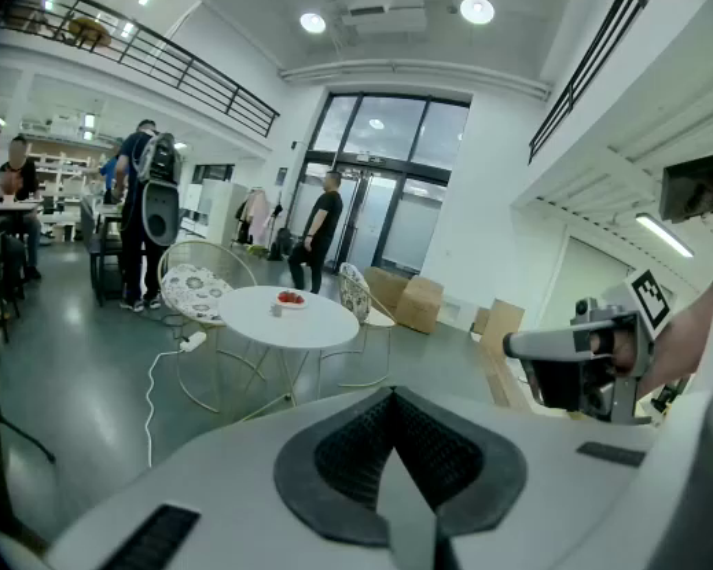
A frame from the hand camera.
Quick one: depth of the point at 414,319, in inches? It's roughly 111.2 in from the lens.
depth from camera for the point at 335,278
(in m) 4.444 m.
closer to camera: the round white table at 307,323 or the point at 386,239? The round white table at 307,323 is nearer the lens.
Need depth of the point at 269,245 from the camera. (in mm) Estimated at 4672 mm.
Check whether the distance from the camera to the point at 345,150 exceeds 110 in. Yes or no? Yes
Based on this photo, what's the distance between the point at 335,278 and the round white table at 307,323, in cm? Roughly 377.6 cm in a straight line.
